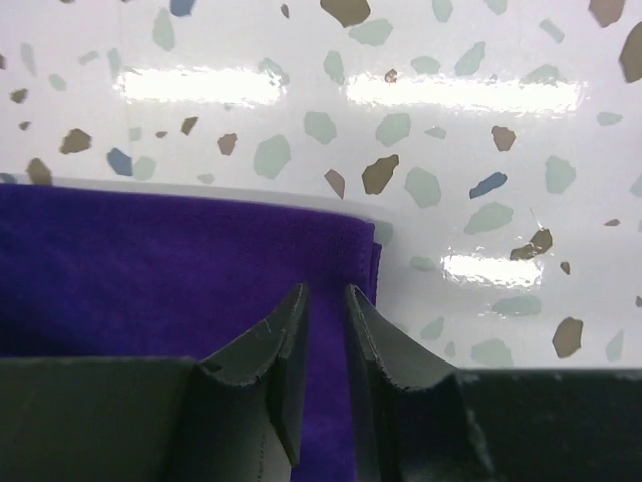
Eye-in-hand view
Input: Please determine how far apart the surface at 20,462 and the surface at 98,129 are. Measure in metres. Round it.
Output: About 0.20 m
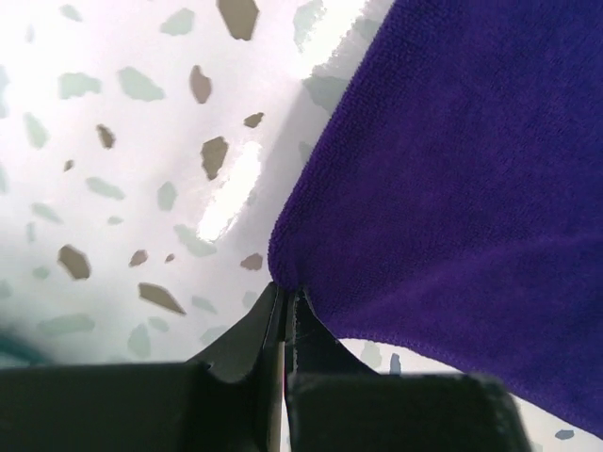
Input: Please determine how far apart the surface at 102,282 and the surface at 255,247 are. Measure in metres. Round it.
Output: About 0.08 m
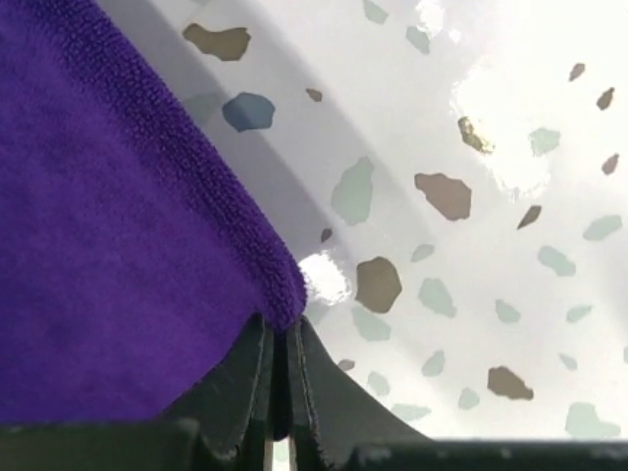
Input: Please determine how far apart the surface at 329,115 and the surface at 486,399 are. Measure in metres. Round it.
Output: About 0.12 m
